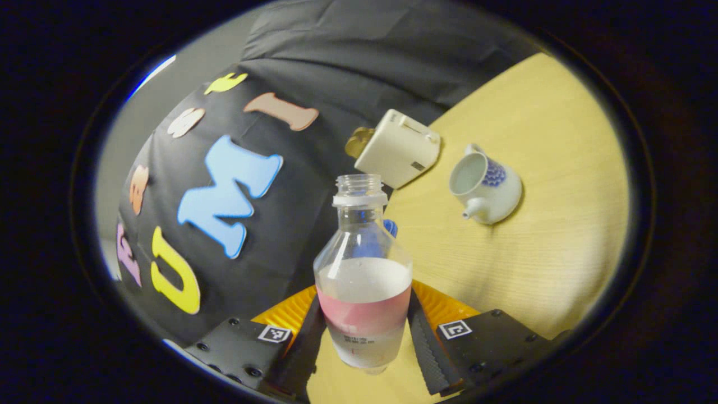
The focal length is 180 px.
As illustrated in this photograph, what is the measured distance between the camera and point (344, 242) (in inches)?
4.11

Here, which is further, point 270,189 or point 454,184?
point 270,189

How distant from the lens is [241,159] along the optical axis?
48.9 centimetres

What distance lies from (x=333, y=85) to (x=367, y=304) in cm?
84.9

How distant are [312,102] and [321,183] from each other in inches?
16.61

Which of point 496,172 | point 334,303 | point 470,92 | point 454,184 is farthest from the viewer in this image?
point 470,92

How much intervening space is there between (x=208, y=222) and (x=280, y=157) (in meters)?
0.348

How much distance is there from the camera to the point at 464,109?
1.259ft

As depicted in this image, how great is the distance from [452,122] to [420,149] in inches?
7.05

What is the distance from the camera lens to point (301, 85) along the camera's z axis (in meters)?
0.622

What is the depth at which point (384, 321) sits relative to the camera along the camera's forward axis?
3.53 inches

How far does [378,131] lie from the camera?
374 millimetres

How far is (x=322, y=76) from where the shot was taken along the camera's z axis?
59.9 centimetres

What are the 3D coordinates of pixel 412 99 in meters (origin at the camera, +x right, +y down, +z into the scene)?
(0.198, -0.445, 0.533)

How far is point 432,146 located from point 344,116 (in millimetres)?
426

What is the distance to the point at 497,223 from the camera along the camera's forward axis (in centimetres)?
17.5

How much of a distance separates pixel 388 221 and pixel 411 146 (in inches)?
9.17

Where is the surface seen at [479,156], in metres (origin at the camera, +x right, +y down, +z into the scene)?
(0.140, -0.064, 0.165)

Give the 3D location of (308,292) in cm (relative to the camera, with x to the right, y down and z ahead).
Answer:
(-3.9, 7.8, 12.1)

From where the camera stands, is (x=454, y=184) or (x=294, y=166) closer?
(x=454, y=184)

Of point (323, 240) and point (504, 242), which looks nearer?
point (504, 242)

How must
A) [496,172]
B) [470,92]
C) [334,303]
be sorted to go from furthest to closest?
1. [470,92]
2. [496,172]
3. [334,303]

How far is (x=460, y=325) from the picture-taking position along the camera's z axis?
61 millimetres
